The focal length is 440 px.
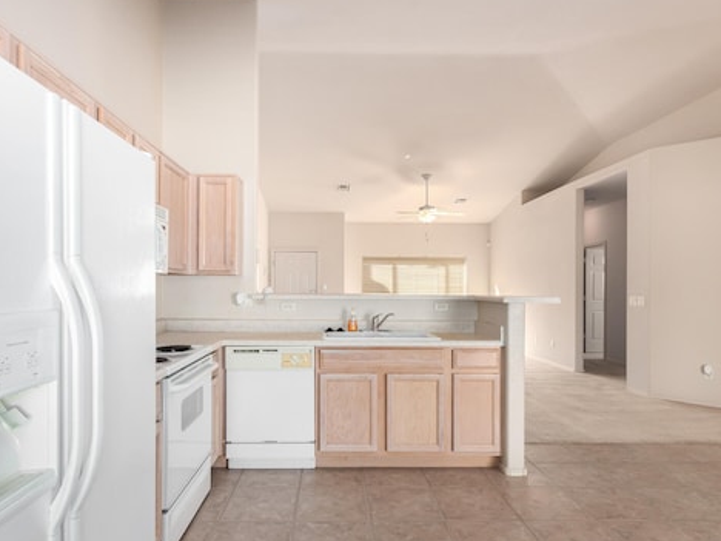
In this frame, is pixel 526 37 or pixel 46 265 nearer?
pixel 46 265

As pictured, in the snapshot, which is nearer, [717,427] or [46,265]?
[46,265]

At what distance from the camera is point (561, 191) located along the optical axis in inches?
283

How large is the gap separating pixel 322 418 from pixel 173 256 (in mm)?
1536

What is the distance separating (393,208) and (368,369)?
22.6 feet

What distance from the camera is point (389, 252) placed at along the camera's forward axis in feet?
35.0

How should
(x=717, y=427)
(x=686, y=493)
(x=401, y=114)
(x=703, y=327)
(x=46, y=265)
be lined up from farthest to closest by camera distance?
(x=401, y=114), (x=703, y=327), (x=717, y=427), (x=686, y=493), (x=46, y=265)

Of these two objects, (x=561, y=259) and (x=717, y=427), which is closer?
(x=717, y=427)

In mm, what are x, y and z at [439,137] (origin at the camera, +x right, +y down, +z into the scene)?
(1134, -1914, 6589)

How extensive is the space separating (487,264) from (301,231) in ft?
14.6

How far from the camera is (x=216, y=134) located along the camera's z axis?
3.78m

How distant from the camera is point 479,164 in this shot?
24.8 ft

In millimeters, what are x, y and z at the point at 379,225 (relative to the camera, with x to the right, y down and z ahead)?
(434, -1053, 10701)

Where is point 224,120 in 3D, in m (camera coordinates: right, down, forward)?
(-1.17, -1.27, 3.79)

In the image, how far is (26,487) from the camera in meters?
0.82

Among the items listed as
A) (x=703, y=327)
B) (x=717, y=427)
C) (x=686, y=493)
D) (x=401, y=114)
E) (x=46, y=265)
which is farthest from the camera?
(x=401, y=114)

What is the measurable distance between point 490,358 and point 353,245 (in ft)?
25.2

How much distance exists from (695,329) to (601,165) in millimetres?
3207

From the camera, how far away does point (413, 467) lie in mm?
3135

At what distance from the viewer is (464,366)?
312 centimetres

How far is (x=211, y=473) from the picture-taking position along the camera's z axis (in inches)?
117

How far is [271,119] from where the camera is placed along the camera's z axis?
616cm

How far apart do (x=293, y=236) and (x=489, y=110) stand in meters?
5.25
